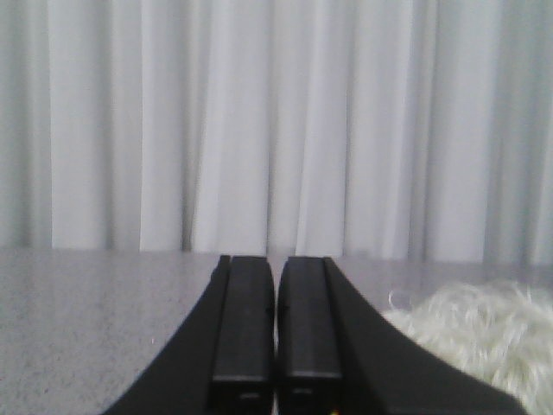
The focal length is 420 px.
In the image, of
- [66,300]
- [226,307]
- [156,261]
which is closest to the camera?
[226,307]

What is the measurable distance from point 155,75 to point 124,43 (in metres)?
0.079

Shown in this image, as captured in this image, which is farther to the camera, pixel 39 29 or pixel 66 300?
pixel 39 29

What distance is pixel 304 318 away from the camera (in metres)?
0.091

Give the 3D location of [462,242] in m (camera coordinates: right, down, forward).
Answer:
(0.321, 0.094, 0.738)

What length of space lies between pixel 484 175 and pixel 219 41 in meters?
0.495

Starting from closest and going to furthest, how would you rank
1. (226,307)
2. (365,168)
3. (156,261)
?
(226,307) → (156,261) → (365,168)

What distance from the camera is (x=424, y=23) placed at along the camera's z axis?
28.00 inches

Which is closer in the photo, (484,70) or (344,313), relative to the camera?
(344,313)

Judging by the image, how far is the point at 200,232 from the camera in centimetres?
74.4

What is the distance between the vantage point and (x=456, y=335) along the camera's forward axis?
0.320m

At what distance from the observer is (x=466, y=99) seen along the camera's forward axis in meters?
0.714

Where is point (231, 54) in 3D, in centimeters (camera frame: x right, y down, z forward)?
(-7.6, -22.1, 69.9)

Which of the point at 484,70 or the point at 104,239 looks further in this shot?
the point at 104,239

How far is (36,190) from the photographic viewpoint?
75.9cm

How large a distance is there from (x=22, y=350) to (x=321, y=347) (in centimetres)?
40.4

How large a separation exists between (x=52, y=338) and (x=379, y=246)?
1.707ft

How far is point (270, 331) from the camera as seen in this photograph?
0.086 metres

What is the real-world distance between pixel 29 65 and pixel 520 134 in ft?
2.790

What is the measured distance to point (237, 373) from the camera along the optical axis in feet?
0.240

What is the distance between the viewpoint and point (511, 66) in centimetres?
72.6

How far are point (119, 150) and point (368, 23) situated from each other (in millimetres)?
478

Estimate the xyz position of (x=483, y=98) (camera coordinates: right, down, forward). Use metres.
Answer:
(0.341, -0.149, 0.706)
